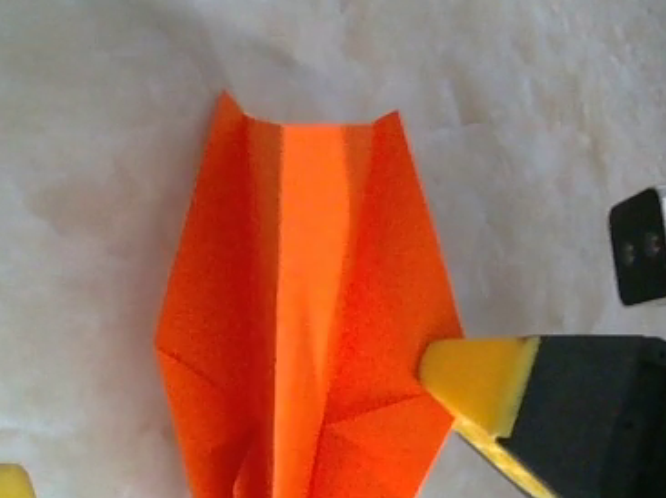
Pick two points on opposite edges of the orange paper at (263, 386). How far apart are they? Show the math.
Real span ≈ 8.7 cm
Opposite edges: (163, 376), (437, 406)
Apparent span = √((437 - 163)² + (406 - 376)²) = 276 px
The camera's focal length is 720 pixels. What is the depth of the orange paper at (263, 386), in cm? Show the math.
Depth = focal length · real span / apparent span = 720 · 8.7 / 276 = 22.7 cm
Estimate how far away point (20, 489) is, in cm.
9.1
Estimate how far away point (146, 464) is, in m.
0.218
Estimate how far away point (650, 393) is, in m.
0.228
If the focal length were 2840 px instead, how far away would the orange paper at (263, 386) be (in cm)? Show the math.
Depth = focal length · real span / apparent span = 2840 · 8.7 / 276 = 89.5 cm
